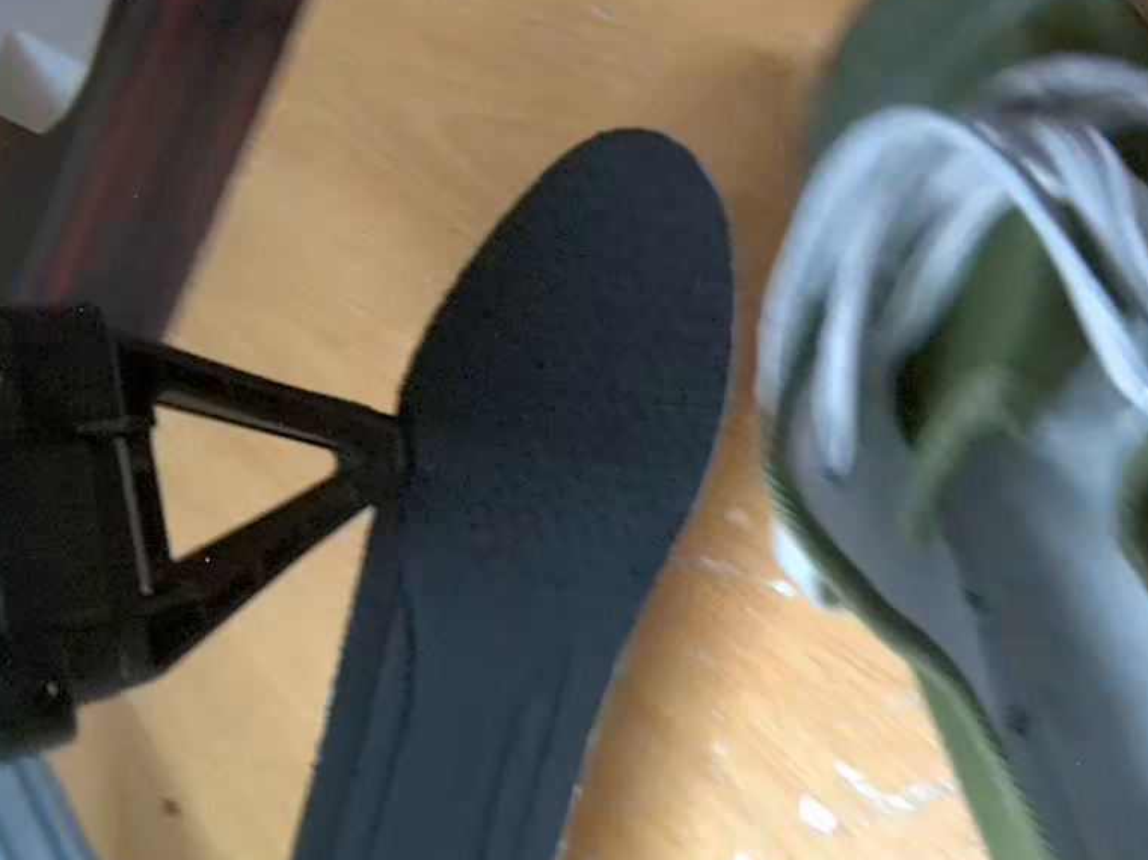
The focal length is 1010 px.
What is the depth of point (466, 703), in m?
0.23
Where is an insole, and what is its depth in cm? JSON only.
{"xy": [561, 402], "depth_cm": 23.3}
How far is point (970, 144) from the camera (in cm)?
16.5
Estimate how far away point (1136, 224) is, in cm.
15.6
